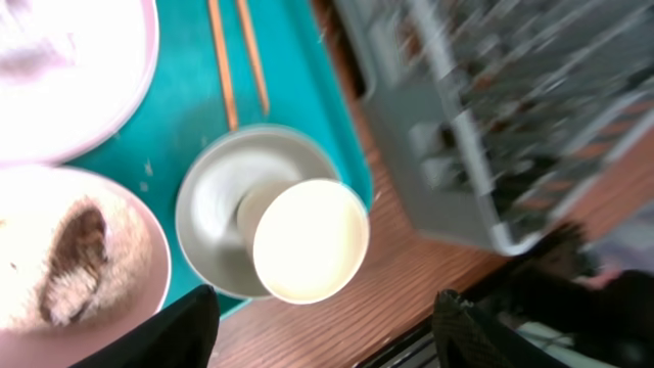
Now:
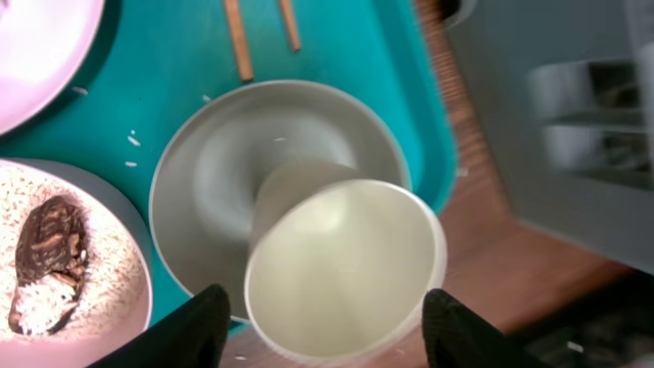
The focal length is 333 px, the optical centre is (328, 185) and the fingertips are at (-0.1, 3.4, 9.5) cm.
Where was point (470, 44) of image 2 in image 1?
[375, 113]
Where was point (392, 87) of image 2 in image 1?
[329, 138]
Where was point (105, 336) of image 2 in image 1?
[113, 326]
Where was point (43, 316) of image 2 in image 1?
[70, 305]
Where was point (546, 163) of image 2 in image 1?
[425, 186]
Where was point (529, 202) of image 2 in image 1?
[421, 215]
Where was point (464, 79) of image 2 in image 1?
[373, 134]
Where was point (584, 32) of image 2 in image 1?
[430, 107]
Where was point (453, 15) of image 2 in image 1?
[363, 95]
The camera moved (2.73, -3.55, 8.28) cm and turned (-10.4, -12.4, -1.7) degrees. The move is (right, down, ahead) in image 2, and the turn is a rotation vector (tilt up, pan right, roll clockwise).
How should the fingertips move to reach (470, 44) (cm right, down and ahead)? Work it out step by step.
Match in image 1: (375, 113)
Lens distortion: small
Without the rotation = (375, 113) rotated by (10.4, 12.4, 1.7) degrees = (461, 42)
Disparity in x = 461 − 470 = -9 px, too small to triangulate
Depth ≈ 18.4 cm
Right of the camera ≈ 8.0 cm
Down from the camera ≈ -7.9 cm
From the fingertips = (right, down, depth) − fingertips = (8.0, -7.9, 18.4) − (-0.1, 3.4, 9.5) = (8.1, -11.3, 8.9) cm
Would the fingertips close on that exact spot? no
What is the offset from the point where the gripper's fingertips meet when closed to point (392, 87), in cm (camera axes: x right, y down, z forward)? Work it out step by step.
Match in image 1: (329, 138)
Lens distortion: small, but the shift is too small to rely on once the turn is undone
Depth ≈ 19.5 cm
Right of the camera = (x − centre x) × depth / focal length = (392 − 328) × 19.5 / 333 = 3.7 cm
Down from the camera = (y − centre y) × depth / focal length = (87 − 185) × 19.5 / 333 = -5.7 cm
From the fingertips = (right, down, depth) − fingertips = (3.7, -5.7, 19.5) − (-0.1, 3.4, 9.5) = (3.8, -9.1, 10.0) cm
Would the fingertips close on that exact spot? no
